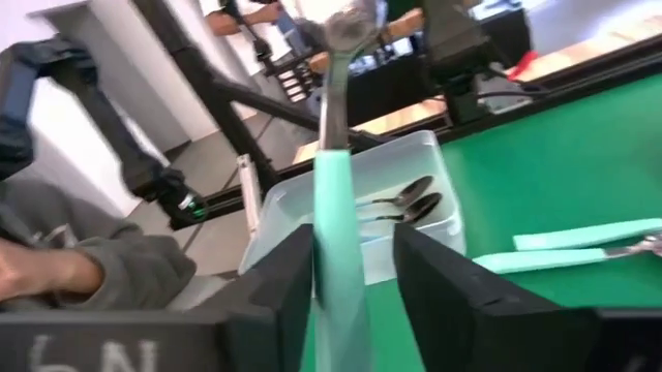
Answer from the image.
Which of the teal handle near (339, 300) or the teal-handled spoon near (336, 207) survives longer if the picture is cropped upward from its bottom?
(A) the teal-handled spoon
(B) the teal handle
(A) the teal-handled spoon

If you scatter-plot the objects' pixel coordinates on matplotlib's default y-up axes without inverting them, which of the teal-handled spoon near (336, 207) or the teal handle near (339, 300) is plotted lower?
(A) the teal-handled spoon
(B) the teal handle
(A) the teal-handled spoon

